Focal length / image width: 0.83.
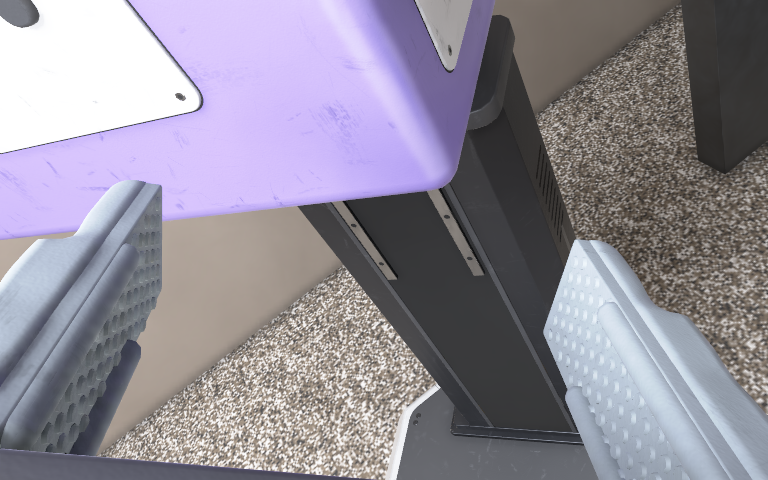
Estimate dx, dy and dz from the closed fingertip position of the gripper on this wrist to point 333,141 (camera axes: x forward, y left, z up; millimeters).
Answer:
(60, 13, 38)

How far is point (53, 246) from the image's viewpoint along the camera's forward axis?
11.1 centimetres

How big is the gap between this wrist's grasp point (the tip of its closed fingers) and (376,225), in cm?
42.3

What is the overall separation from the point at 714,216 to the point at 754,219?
0.069m

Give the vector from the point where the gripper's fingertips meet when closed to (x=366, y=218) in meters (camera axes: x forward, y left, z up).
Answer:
(0.417, 0.012, 0.025)

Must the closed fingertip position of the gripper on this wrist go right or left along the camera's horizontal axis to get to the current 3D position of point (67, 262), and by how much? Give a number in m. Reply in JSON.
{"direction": "left", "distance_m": 0.049}

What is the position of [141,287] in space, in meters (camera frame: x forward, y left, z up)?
(0.133, 0.050, -0.010)

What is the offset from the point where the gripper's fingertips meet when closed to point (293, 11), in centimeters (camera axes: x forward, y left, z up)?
(2.2, 2.1, 6.8)

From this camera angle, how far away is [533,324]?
0.652m

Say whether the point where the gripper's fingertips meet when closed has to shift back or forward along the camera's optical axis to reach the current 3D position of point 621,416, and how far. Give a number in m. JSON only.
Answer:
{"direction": "back", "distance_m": 0.033}

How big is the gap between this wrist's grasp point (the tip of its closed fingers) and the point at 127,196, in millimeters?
55

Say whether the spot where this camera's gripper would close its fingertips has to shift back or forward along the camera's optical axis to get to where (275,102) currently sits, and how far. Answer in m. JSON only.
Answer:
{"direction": "forward", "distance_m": 0.052}

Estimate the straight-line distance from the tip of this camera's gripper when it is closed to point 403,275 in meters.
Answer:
0.482

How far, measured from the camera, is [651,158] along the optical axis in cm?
141.8

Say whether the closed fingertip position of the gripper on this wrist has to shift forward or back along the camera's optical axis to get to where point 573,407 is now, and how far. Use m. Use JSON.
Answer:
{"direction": "back", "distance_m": 0.018}

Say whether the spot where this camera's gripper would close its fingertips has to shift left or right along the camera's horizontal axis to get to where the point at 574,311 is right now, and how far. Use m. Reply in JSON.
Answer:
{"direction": "right", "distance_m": 0.047}

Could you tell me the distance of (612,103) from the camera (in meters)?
1.571

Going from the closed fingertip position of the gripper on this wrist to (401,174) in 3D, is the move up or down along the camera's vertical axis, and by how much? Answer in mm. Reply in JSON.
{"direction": "up", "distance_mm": 28}

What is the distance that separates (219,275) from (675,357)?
1413mm

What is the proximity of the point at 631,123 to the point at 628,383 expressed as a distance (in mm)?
1516
